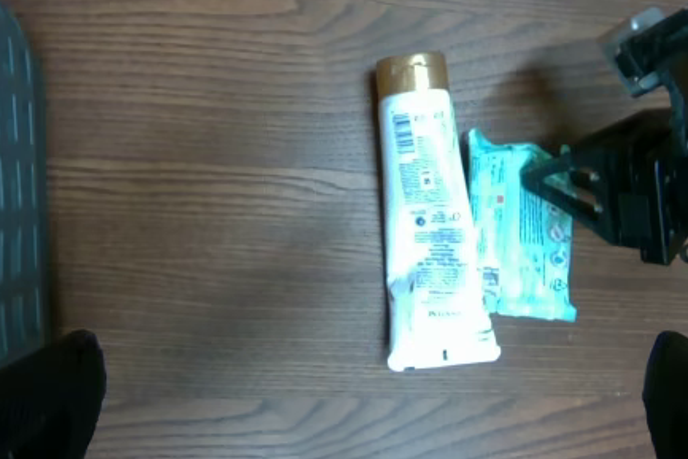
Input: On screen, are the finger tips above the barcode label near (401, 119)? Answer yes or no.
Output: no
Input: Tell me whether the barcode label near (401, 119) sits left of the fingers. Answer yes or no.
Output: no
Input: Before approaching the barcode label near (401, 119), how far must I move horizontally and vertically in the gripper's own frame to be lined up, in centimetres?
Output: right 2.3 cm, down 4.0 cm
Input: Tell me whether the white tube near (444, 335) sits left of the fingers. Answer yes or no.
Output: no
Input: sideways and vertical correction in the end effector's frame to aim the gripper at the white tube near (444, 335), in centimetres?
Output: right 5.2 cm, down 17.1 cm
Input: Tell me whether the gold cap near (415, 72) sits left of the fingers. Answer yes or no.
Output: no
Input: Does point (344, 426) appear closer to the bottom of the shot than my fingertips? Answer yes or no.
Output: yes
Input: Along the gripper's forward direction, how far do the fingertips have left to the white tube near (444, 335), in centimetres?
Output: 18.9 cm
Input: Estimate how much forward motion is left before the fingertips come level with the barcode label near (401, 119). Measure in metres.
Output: 0.243 m
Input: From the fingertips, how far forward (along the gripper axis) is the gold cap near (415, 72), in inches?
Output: 10.1 in
